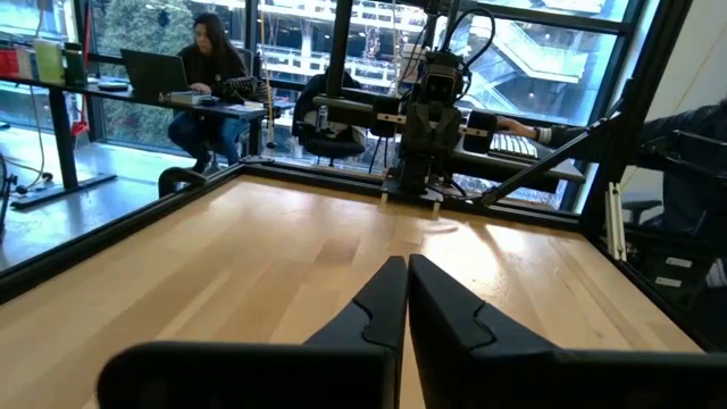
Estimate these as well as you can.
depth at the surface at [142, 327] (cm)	33.2
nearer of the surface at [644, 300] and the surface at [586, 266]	surface at [644, 300]
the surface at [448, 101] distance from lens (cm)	56.7
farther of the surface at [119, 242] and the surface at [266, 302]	surface at [119, 242]
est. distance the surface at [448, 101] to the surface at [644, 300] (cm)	40.3
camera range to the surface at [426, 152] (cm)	73.1
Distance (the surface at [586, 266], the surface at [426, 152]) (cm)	34.4
